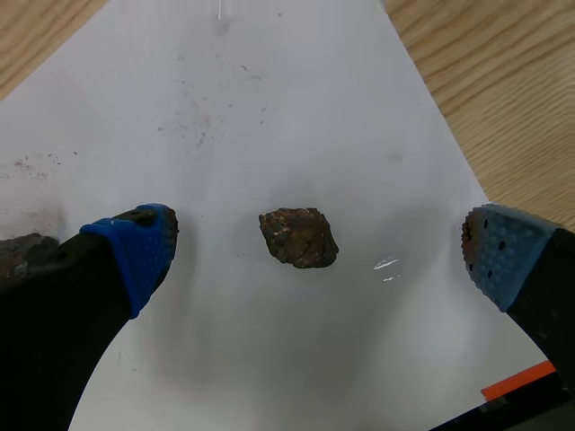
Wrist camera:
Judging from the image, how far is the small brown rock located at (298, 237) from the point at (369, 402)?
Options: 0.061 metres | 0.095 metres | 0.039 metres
0.095 metres
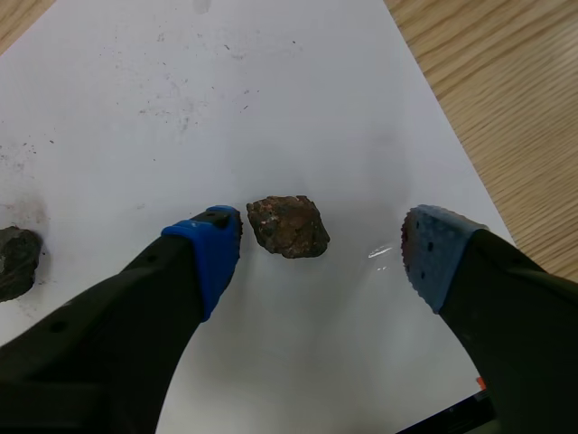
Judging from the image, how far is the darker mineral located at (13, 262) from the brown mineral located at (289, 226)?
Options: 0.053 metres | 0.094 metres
0.094 metres
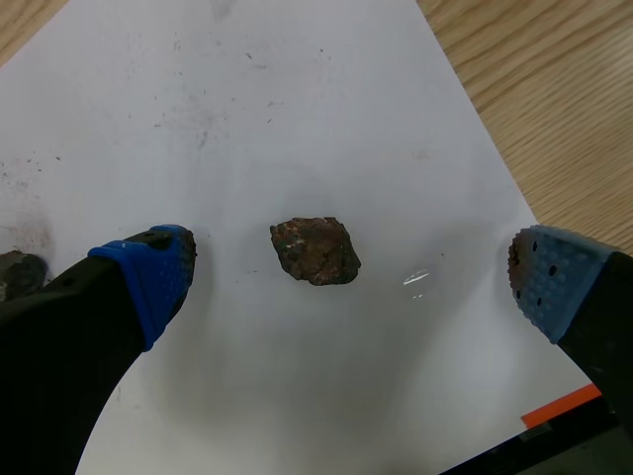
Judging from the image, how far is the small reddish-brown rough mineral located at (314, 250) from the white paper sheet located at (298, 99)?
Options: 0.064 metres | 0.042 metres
0.042 metres
